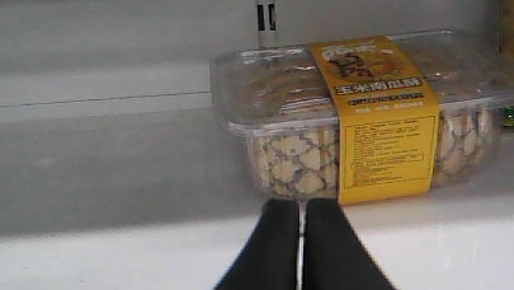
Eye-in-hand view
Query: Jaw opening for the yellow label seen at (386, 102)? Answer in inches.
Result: about 2.9 inches
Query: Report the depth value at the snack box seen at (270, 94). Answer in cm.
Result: about 48.9 centimetres
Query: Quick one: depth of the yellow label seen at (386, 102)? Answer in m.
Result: about 0.450 metres
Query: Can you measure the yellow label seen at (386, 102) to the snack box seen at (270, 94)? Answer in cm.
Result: about 9.4 centimetres
